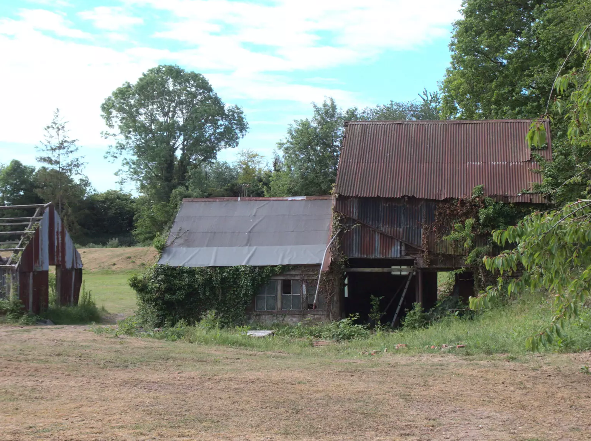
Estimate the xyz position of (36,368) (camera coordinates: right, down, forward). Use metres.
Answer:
(-4.36, 2.49, 9.28)

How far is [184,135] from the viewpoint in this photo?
46797 mm

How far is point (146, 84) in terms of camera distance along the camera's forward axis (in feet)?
150

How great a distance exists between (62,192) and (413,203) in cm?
3721

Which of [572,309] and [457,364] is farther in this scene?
[457,364]

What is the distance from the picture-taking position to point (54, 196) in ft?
153

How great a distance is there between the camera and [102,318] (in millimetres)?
19959

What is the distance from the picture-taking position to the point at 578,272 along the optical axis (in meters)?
9.75

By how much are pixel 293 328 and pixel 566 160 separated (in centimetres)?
994

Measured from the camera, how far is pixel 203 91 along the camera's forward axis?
156 feet

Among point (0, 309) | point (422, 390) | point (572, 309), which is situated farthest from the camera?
point (0, 309)

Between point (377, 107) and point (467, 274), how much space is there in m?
32.9

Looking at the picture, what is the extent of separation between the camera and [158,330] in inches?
610

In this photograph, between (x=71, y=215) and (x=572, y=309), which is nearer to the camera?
(x=572, y=309)

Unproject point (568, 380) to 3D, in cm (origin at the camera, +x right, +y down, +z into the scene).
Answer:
(415, 243, 841)

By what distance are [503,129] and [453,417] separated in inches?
593

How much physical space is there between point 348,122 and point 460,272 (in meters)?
6.84

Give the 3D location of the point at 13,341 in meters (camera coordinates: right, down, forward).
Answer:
(-6.19, 2.67, 12.07)

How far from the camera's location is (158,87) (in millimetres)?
45824

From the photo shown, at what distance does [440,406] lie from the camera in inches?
286

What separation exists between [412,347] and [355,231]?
22.4 ft

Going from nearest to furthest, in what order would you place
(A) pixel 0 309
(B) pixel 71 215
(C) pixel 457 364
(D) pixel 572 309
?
(D) pixel 572 309
(C) pixel 457 364
(A) pixel 0 309
(B) pixel 71 215

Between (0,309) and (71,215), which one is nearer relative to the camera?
(0,309)
